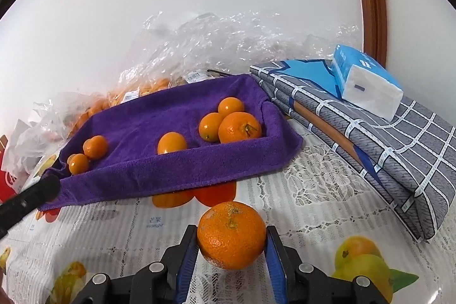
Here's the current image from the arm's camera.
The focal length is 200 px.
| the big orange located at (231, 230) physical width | 0.038 meters |
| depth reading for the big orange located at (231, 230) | 0.100 meters |
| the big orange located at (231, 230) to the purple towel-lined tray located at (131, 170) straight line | 0.119 meters |
